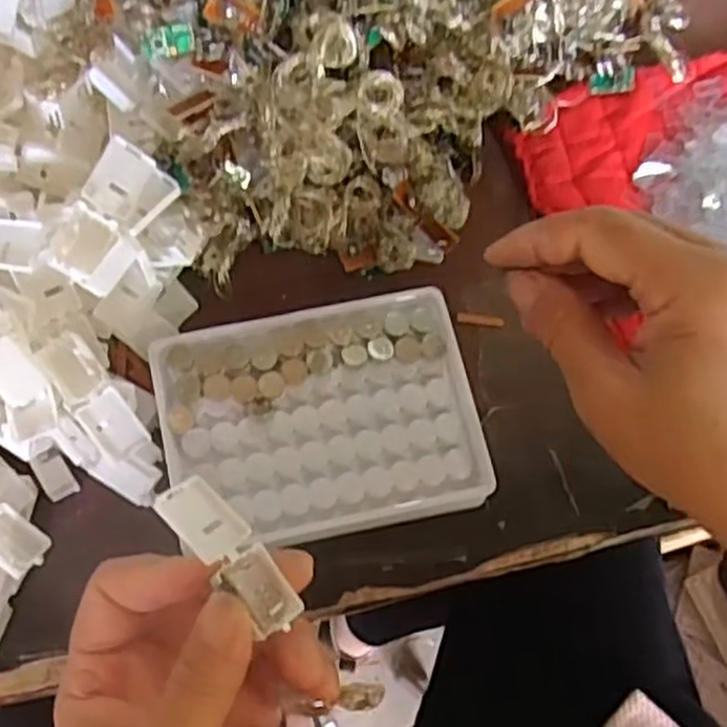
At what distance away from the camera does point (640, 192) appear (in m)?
0.401

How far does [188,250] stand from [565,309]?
5.94 inches

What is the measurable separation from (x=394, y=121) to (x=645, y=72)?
0.168 meters

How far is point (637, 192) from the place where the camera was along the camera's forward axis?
0.400 m

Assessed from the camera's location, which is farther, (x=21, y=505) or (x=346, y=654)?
(x=346, y=654)

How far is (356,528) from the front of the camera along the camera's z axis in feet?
1.069

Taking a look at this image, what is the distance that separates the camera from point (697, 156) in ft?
1.324

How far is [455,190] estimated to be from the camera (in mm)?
382

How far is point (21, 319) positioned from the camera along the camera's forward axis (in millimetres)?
304

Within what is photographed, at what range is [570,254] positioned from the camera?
0.885ft

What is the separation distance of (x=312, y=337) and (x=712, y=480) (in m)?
0.167

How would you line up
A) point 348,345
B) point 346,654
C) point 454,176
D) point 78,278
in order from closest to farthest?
point 78,278
point 348,345
point 454,176
point 346,654

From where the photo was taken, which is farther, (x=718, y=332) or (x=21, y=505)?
(x=21, y=505)

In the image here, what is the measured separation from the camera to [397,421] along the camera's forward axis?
13.07 inches

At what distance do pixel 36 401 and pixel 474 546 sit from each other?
194mm

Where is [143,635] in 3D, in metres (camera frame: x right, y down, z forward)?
(-0.076, 0.094, 0.262)

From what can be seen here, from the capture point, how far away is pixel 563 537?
346 millimetres

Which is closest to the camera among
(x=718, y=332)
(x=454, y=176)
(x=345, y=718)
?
(x=718, y=332)

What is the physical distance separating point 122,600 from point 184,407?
0.099 metres

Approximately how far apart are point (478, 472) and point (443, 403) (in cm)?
3.3

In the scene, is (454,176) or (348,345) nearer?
(348,345)

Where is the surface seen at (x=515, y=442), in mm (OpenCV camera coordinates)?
(68, 36, 356)

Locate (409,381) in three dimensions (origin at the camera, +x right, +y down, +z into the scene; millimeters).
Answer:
(20, 8, 341)
